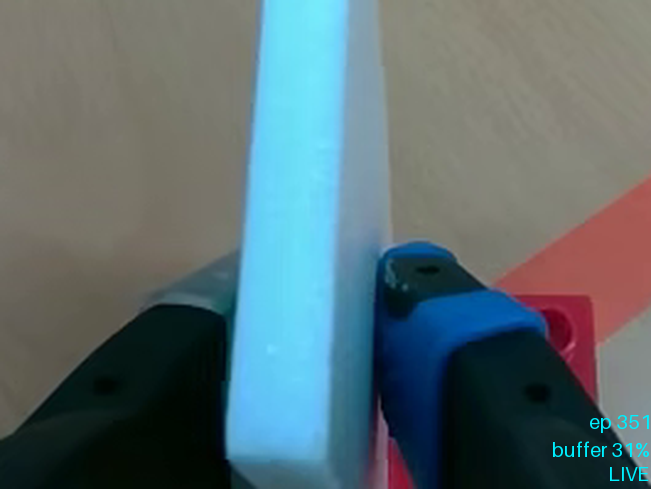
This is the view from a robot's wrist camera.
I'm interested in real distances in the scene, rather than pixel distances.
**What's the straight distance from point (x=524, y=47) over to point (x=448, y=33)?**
roughly 1.6 centimeters

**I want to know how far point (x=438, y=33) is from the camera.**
roughly 20.1 centimeters

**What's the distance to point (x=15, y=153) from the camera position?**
roughly 19.1 centimeters

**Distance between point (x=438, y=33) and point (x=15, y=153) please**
roughly 8.7 centimeters

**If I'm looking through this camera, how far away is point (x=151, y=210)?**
roughly 18.6 centimeters

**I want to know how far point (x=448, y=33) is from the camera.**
roughly 20.1 centimeters

